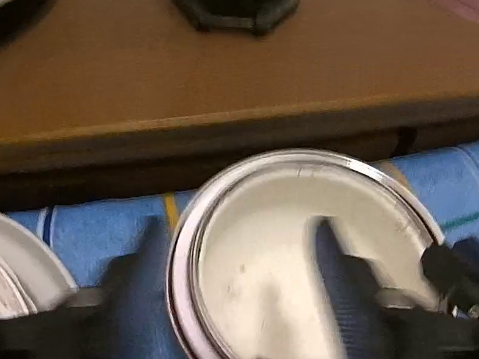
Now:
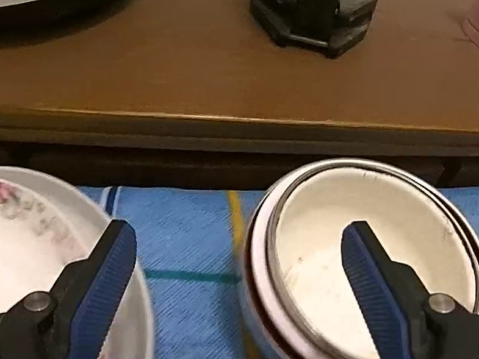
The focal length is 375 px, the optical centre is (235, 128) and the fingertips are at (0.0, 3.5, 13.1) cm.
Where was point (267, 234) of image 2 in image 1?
[190, 261]
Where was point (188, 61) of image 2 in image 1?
[107, 66]
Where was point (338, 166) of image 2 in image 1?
[268, 168]
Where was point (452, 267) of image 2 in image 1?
[406, 256]
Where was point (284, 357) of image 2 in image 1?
out of view
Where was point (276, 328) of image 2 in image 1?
out of view
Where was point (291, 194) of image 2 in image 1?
[215, 210]
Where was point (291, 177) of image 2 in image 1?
[216, 187]
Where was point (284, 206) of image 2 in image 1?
[208, 224]
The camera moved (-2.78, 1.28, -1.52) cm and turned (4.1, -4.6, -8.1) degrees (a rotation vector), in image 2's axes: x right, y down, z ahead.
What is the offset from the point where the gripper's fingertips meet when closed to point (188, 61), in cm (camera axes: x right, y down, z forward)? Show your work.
Same point in image 1: (107, 66)
Lens distortion: too large to triangulate
Estimated depth ≈ 26.1 cm
Right of the camera = (x - centre x) * depth / focal length = (188 - 235) * 26.1 / 375 = -3.3 cm
Down from the camera = (y - centre y) * depth / focal length = (61 - 128) * 26.1 / 375 = -4.7 cm
From the fingertips = (right, down, depth) - fingertips = (-3.3, -4.7, 26.1) - (0.0, 3.5, 13.1) = (-3.3, -8.2, 13.0) cm
If I closed now, would that point be between the fingertips? no
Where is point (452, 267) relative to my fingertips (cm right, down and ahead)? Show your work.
Same point in image 1: (406, 256)
Lens distortion: too large to triangulate
Estimated depth ≈ 15.6 cm
Right of the camera ≈ 10.9 cm
Down from the camera ≈ 7.0 cm
From the fingertips = (right, down, depth) - fingertips = (10.9, 7.0, 15.6) - (0.0, 3.5, 13.1) = (10.9, 3.5, 2.5) cm
If I closed now, would that point be between the fingertips? no
